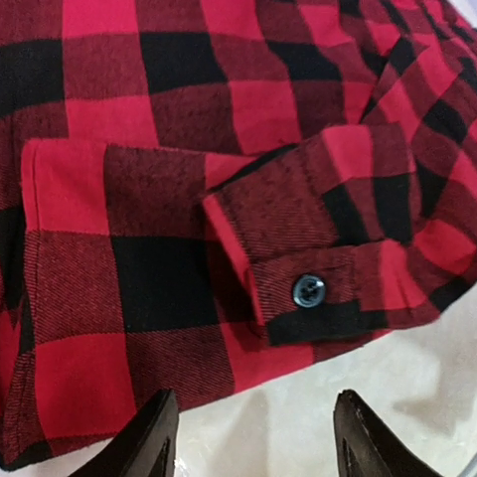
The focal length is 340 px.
From the lens, the buttoned cuff seen at (x=322, y=288) is about 4.7 in away.
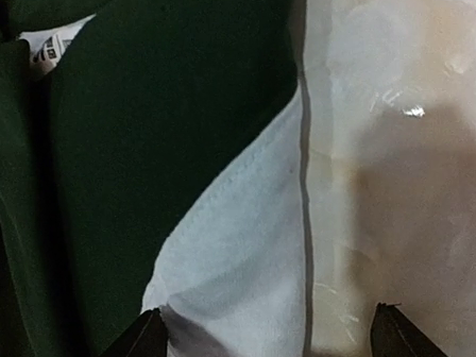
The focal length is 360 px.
From the lens, the white cloth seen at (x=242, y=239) is about 3.5 in away.
